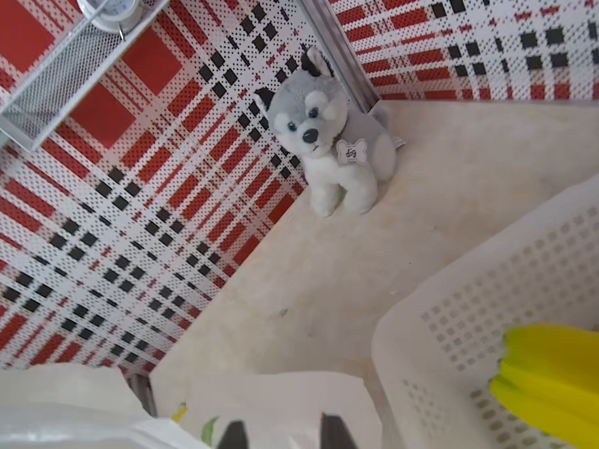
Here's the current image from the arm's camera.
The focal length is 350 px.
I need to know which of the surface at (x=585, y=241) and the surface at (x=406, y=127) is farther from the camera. The surface at (x=406, y=127).
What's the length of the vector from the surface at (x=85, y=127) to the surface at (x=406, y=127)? 54.5 cm.
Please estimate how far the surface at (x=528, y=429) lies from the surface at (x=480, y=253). 14.5 cm.
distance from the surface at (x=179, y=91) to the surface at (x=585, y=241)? 58.8 cm.
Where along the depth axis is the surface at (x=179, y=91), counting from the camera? 61.2 cm.
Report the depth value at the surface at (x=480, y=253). 30.4 cm.
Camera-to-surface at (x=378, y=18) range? 63.3 cm.
